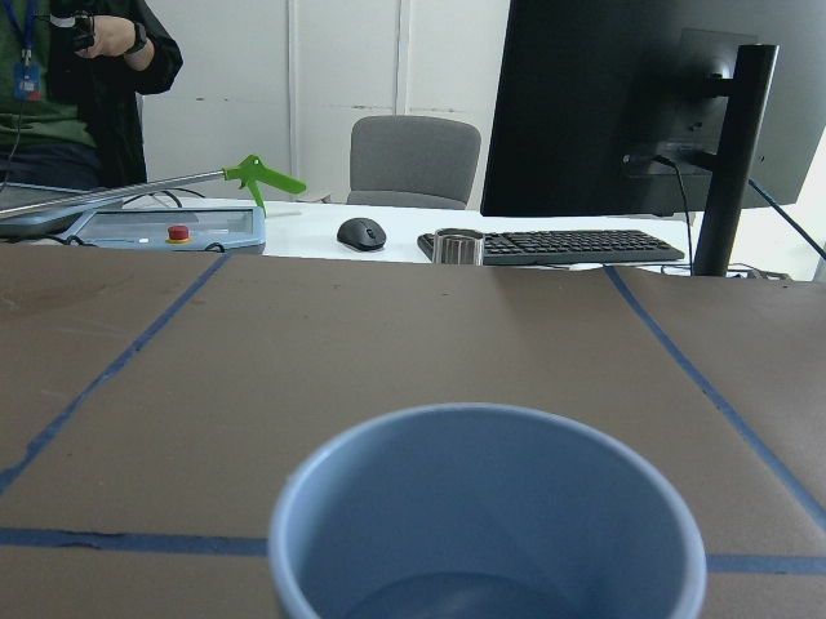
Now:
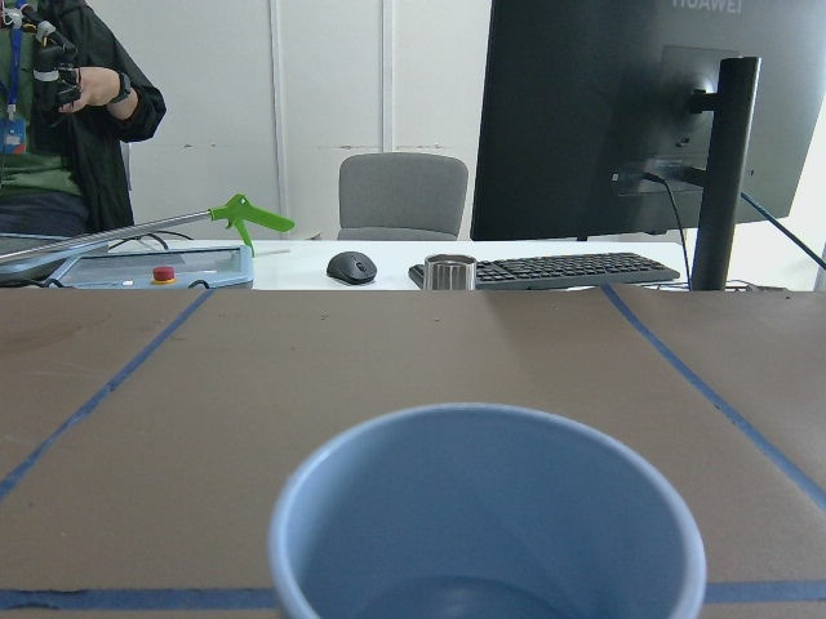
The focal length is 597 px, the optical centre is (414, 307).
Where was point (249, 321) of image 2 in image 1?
[265, 288]
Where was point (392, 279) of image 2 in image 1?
[402, 247]
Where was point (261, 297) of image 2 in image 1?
[275, 263]
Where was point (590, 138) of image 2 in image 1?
[604, 119]
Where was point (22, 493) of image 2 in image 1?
[61, 444]
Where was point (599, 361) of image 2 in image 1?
[597, 343]
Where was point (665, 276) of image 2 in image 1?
[669, 256]
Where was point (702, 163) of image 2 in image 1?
[713, 147]
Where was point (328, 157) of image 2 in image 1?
[341, 117]
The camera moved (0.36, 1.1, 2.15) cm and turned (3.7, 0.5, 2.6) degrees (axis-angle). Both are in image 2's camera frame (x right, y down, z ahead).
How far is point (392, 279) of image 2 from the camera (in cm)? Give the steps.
In image 1: (402, 247)
Lens distortion: small
Without the rotation = (402, 247) rotated by (-3.7, -0.5, -2.6) degrees = (395, 286)
Shift in y = 286 - 279 = 7 px, too small to triangulate
Depth by eye ≈ 100.4 cm
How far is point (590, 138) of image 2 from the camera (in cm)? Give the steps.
In image 1: (604, 119)
Lens distortion: small
Without the rotation = (604, 119) rotated by (-3.7, -0.5, -2.6) degrees = (587, 153)
Shift in y = 153 - 138 = 15 px
Pixels from centre = 153 - 307 = -154 px
Depth = (focal length × move down - pixels from centre × move ahead) / shift = (597 × 1.1 - (-154) × 2.15) / 15 = (656.7 - (-331.1)) / 15 = 987.8 / 15 = 65.9 cm
